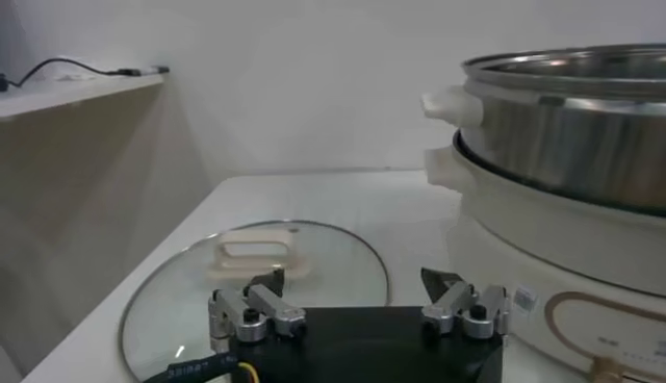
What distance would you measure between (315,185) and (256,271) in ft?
0.946

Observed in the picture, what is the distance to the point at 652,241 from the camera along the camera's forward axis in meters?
0.198

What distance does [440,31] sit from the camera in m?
0.572

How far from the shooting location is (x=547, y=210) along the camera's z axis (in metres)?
0.233

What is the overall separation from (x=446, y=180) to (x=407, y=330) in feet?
0.591

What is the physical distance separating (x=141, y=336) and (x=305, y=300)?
163mm

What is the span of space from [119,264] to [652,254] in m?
0.986

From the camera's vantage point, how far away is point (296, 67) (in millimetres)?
620

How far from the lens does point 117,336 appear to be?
33.5 cm

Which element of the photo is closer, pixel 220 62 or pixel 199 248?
pixel 199 248

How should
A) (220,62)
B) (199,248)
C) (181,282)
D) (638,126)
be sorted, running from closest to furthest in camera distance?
(638,126)
(181,282)
(199,248)
(220,62)

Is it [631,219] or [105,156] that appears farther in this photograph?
[105,156]

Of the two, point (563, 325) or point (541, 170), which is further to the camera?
point (563, 325)

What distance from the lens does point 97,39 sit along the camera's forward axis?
0.634m

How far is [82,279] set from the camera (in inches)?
35.01

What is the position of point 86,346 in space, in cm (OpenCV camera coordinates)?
(-23.7, 14.3, 32.8)

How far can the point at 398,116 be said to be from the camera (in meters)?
0.638

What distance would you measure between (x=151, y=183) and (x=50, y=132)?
0.226 metres

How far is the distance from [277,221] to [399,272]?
0.213 meters

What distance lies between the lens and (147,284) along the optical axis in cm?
40.6

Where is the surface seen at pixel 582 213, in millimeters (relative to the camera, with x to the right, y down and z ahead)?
(158, 11, 215)

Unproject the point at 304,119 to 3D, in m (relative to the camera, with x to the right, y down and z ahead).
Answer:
(-0.055, -0.149, 0.658)

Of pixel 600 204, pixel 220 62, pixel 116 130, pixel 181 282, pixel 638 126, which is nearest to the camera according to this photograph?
pixel 638 126
